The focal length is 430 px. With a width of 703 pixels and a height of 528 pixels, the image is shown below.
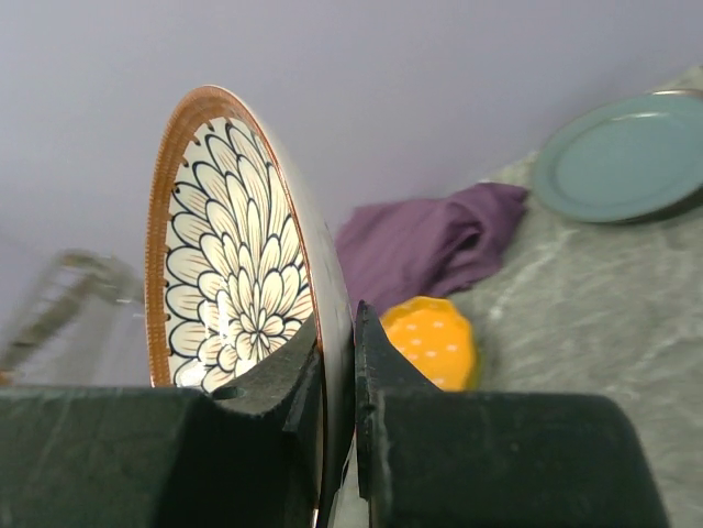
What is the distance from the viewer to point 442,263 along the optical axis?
62.6 cm

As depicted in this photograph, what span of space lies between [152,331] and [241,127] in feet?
0.49

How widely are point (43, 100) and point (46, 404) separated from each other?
2.694 ft

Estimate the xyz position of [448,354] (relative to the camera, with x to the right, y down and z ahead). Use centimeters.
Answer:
(10.9, 11.4, 53.0)

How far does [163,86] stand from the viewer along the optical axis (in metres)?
0.64

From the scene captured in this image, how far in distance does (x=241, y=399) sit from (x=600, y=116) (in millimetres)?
688

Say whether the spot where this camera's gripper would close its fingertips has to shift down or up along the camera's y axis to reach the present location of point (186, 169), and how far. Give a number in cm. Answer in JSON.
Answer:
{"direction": "up", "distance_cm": 6.5}

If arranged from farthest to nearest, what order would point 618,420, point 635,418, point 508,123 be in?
point 508,123 > point 635,418 > point 618,420

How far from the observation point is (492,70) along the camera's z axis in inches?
24.30

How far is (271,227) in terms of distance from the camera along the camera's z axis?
184 millimetres

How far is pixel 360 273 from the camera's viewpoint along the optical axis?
2.427 ft

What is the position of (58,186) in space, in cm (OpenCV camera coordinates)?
(-54.3, -13.6, 77.1)

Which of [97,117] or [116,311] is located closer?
[116,311]

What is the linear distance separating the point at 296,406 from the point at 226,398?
12 millimetres

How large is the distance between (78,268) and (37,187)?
0.51m

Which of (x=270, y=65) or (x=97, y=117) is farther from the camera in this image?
(x=97, y=117)

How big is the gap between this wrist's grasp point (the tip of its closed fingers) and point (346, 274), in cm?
61.3

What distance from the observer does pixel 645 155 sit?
0.54 meters

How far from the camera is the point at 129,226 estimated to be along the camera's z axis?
0.84 m

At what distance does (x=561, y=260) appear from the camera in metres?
0.55

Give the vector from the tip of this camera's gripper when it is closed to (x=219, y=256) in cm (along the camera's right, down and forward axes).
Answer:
(-7.1, -2.1, 8.4)

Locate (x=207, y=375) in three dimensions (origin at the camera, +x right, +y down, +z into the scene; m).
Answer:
(-0.085, 0.063, 0.240)

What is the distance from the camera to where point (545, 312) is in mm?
519

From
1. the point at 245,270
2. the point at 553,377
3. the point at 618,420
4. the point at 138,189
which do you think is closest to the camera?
the point at 618,420

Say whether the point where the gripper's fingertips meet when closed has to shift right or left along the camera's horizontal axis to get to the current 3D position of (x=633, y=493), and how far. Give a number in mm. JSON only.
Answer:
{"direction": "right", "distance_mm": 25}

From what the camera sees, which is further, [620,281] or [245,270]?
[620,281]

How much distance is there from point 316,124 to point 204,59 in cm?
18.3
